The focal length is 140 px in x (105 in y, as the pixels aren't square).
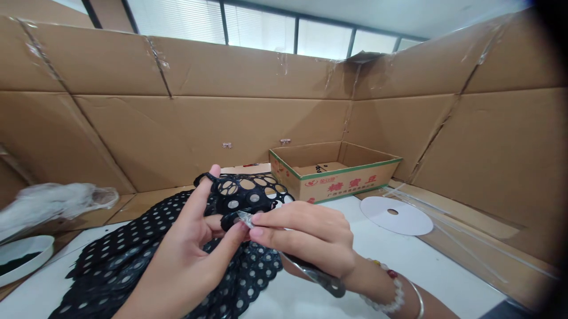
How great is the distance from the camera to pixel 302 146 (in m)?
0.673

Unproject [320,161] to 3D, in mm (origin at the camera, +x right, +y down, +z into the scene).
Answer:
(223, 30, 749)

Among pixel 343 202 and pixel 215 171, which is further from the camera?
pixel 343 202

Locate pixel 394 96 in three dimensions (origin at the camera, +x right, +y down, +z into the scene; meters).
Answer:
(0.407, -0.284, 0.498)

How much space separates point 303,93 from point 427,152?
49.1cm

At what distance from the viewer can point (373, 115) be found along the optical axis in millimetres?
571

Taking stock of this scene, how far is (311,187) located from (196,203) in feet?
1.152

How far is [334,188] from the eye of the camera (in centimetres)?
46.3

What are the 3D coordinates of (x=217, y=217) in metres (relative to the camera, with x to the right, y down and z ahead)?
(-0.058, 0.077, 0.137)

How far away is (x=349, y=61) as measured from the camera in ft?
1.783

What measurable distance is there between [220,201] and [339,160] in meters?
0.761

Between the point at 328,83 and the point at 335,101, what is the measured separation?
10.1 cm

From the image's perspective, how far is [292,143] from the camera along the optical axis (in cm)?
65.4

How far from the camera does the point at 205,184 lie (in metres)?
0.135

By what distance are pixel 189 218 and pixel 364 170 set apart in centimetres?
49.7

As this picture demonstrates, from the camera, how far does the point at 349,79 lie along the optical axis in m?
0.591

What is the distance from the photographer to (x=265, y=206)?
158 millimetres

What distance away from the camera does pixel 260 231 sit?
115 mm

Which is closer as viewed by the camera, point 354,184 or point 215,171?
point 215,171

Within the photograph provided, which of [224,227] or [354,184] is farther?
[354,184]

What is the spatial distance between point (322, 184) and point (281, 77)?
0.500m
